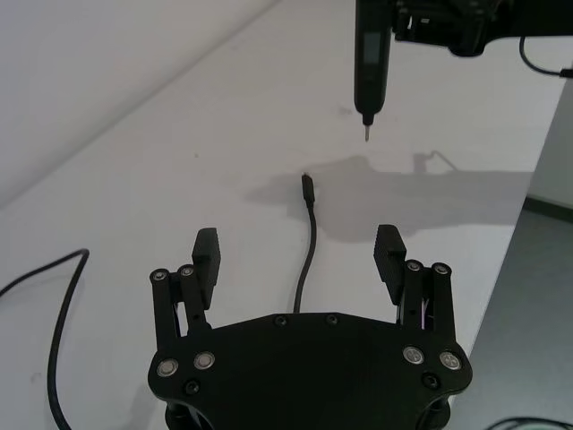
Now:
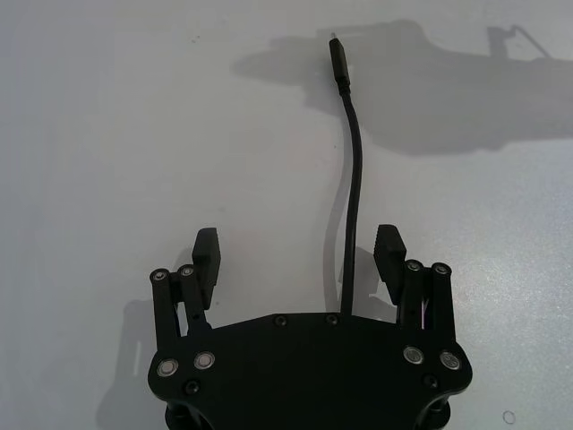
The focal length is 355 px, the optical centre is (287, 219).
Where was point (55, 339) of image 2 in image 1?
[129, 358]
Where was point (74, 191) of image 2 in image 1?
[147, 275]
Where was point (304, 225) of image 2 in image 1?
[276, 290]
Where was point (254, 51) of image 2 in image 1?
[258, 185]
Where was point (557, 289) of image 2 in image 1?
hidden
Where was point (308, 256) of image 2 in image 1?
[276, 308]
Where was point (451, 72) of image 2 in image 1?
[385, 186]
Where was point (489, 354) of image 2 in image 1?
hidden
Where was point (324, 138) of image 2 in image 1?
[295, 236]
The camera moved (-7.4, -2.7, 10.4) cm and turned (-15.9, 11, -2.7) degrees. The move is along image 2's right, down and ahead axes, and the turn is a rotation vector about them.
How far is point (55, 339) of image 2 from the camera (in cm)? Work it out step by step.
In image 1: (129, 358)
Lens distortion: small
Without the rotation = (129, 358) rotated by (15.9, -11, 2.7) degrees = (48, 252)
Disparity in y = 252 − 339 = -87 px
Pixels from centre = 252 − 219 = 33 px
Depth = (focal length × move down − pixels from centre × move ahead) / disparity = (355 × (-2.7) − 33 × 10.4) / (-87) = (-958.5 − 343.2) / (-87) = -1301.7 / (-87) = 15.0 cm
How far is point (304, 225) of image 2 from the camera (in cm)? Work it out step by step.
In image 1: (276, 290)
Lens distortion: small
Without the rotation = (276, 290) rotated by (15.9, -11, 2.7) degrees = (206, 189)
Disparity in x = 206 − 304 = -98 px
Pixels from centre = 206 − 287 = -81 px
Depth = (focal length × move right − pixels from centre × move ahead) / disparity = (355 × (-7.4) − (-81) × 10.4) / (-98) = (-2627 − (-842.4)) / (-98) = -1784.6 / (-98) = 18.2 cm
